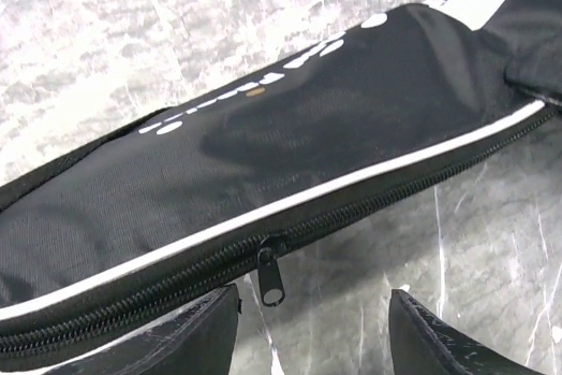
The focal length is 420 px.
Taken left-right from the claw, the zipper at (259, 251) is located 0.8 inches left.
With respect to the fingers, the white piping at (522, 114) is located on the right.
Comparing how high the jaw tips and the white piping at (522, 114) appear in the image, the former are lower.
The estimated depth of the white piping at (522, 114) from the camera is 6.2 inches.
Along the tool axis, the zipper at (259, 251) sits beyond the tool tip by 0.5 inches.
